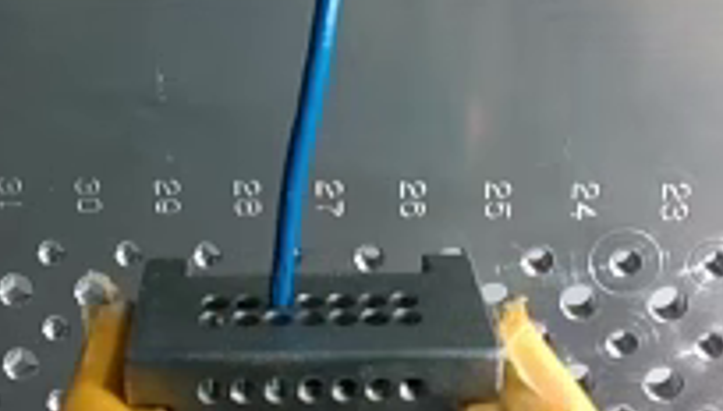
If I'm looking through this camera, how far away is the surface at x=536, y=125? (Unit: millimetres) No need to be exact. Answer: 251 mm
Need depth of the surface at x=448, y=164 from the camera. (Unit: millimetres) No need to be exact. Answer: 254 mm
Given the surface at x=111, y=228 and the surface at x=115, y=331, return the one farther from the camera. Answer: the surface at x=111, y=228
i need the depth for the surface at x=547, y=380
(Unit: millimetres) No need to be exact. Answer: 122 mm
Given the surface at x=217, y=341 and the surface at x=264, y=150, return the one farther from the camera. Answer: the surface at x=264, y=150
